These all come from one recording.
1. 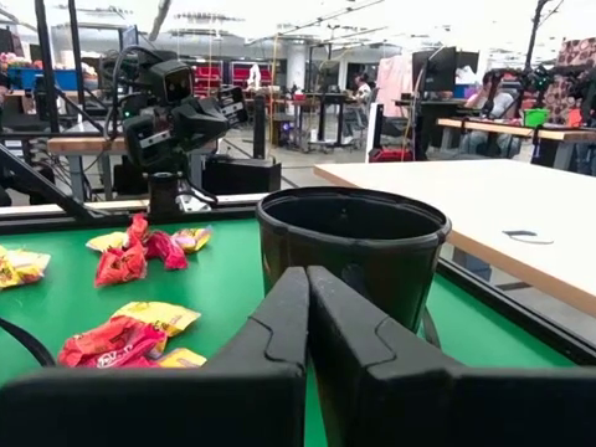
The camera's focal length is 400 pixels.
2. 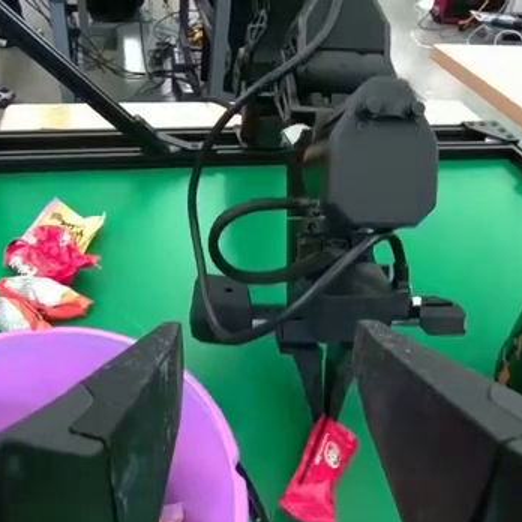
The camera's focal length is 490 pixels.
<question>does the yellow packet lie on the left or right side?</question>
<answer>Left</answer>
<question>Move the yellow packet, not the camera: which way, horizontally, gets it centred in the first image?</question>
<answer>Right</answer>
